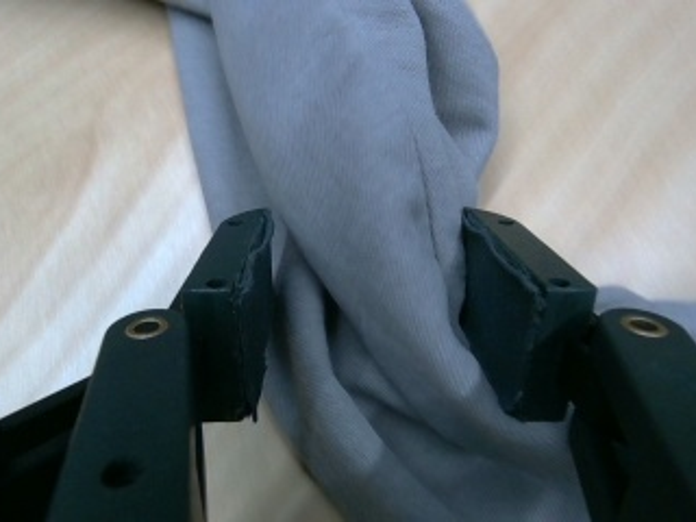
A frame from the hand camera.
**Is point (185,42) at less than 20 centimetres from the camera? Return a boolean.**
true

**Point (677,266) and point (249,314): which of them is farther from the lens?**
point (677,266)

**From this vantage point, how far off is the bunched pants located at (373,218)?**
9.7 centimetres

**is point (618,59) closer than 27 centimetres to the camera
Return a boolean.**
true

**What distance is point (283,466) from the camera at?**
9.5 centimetres

**If I drew a straight line from the bunched pants located at (373,218) to point (283,466), how long would it be?**
5.3 centimetres

**If I'm looking through this camera, how far away is point (279,205)?**
10.1 centimetres

**distance from point (677,266) to point (249,314)?**
10.4 centimetres

